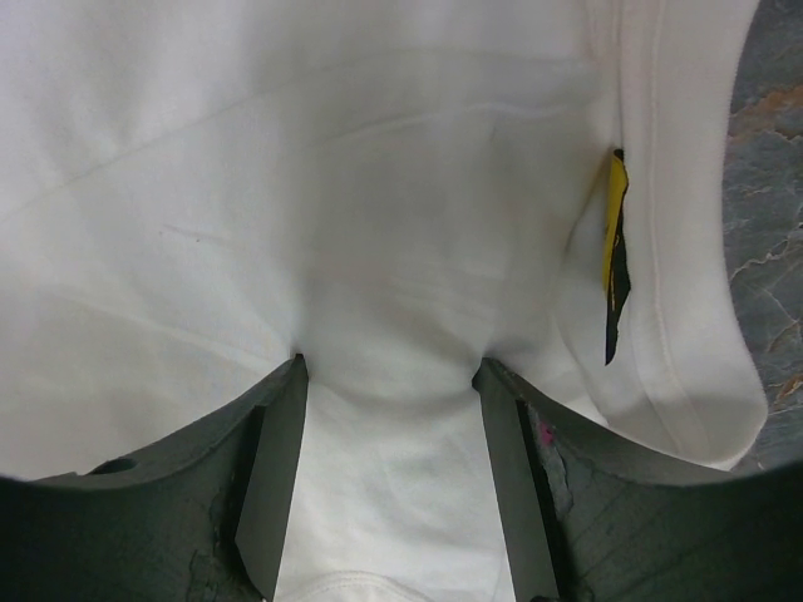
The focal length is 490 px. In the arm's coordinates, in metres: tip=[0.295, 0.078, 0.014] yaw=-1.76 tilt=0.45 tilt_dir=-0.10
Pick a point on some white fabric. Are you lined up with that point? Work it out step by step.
White fabric: at (358, 184)
Going straight down, the gripper lands at: (393, 364)
Offset right in the picture: about -0.009 m
Offset up in the picture: about 0.055 m
Picture right, in the arm's axes = (cos(yaw), sin(yaw)) = (cos(-1.76), sin(-1.76)) = (-0.188, -0.982)
Picture up, in the arm's axes = (-sin(yaw), cos(yaw)) = (0.982, -0.188)
Move = offset right * picture right + offset up * picture up = -0.009 * (-0.188, -0.982) + 0.055 * (0.982, -0.188) = (0.056, -0.002) m
Target = tip + move = (0.295, 0.078) + (0.056, -0.002) = (0.351, 0.076) m
Distance to move = sqrt(0.056^2 + (-0.002)^2) = 0.056 m
Lined up (within 0.02 m)? 0.056 >= 0.02, so no
